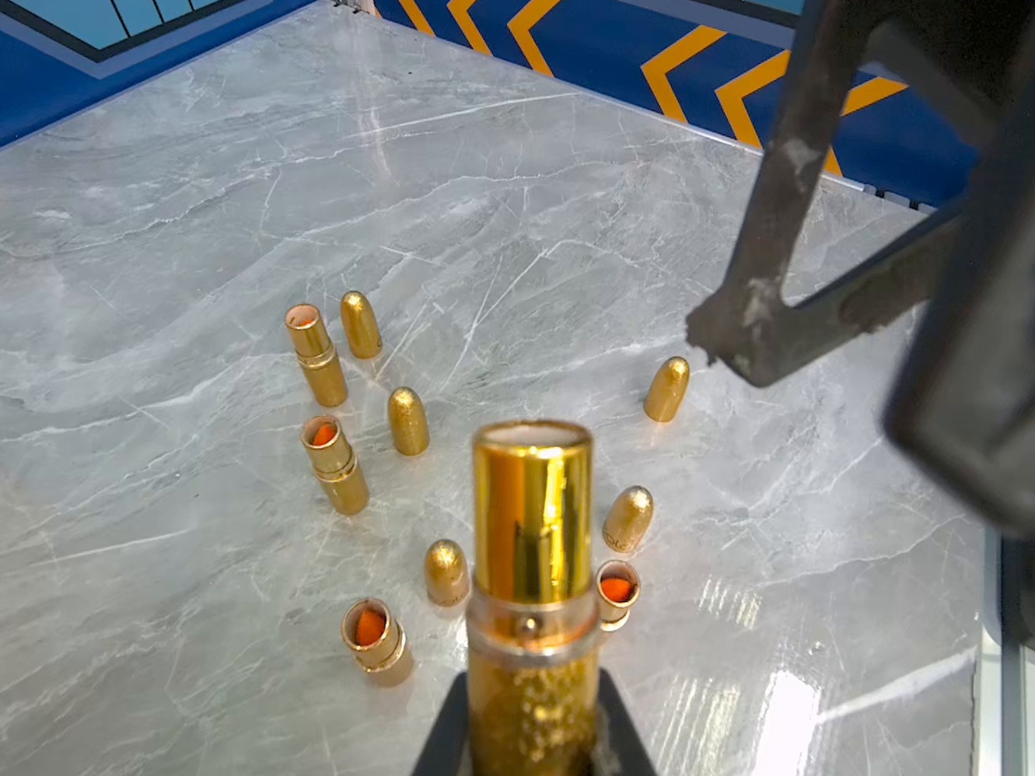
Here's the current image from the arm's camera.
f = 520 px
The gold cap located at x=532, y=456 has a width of 15 millimeters.
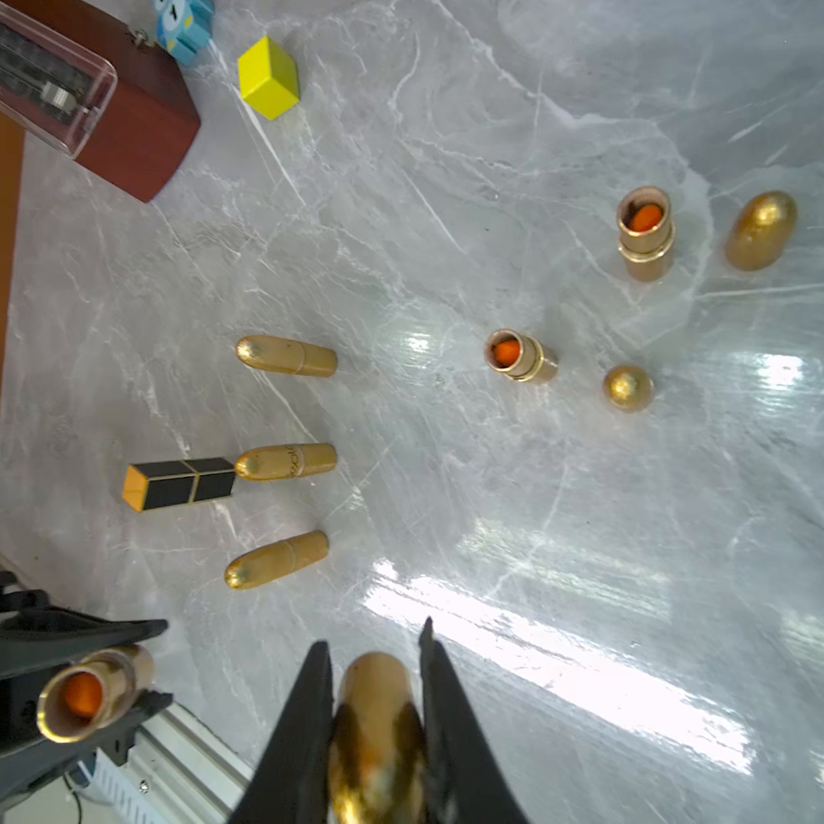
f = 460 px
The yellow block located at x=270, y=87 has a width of 44 millimeters.
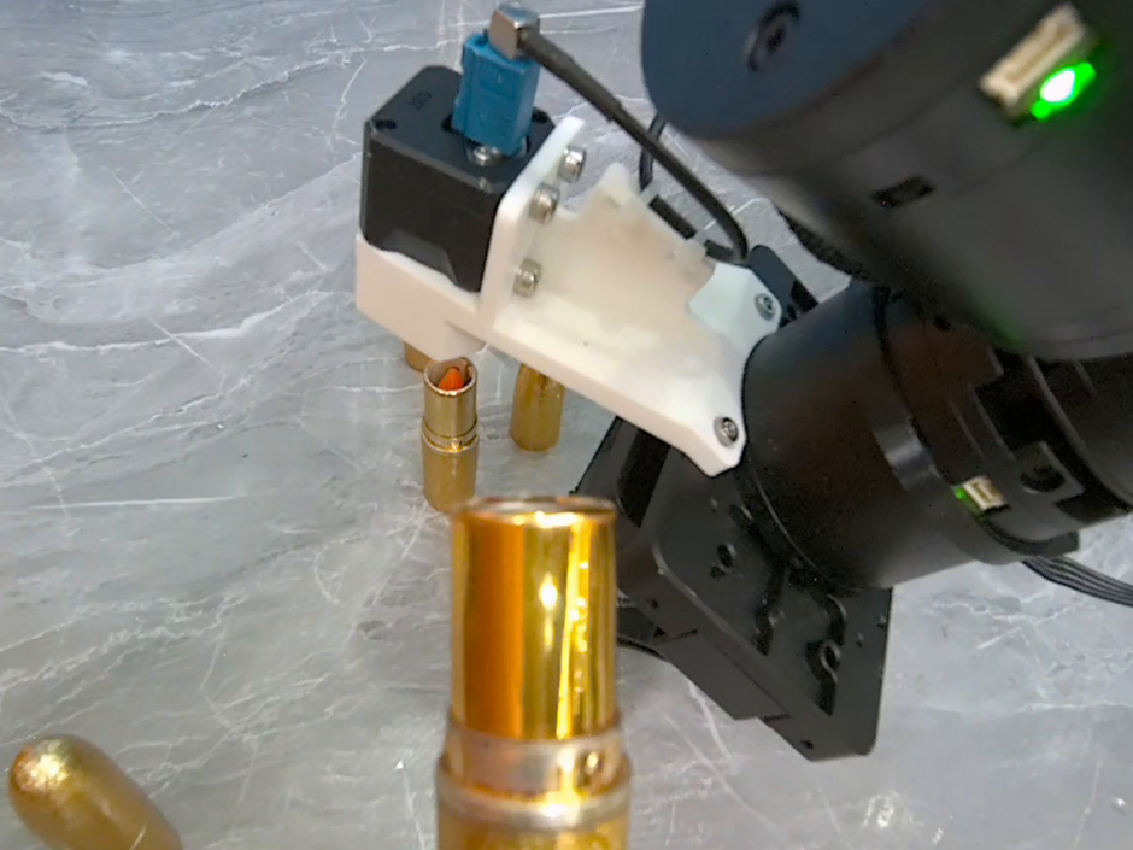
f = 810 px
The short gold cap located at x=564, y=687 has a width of 15 millimeters.
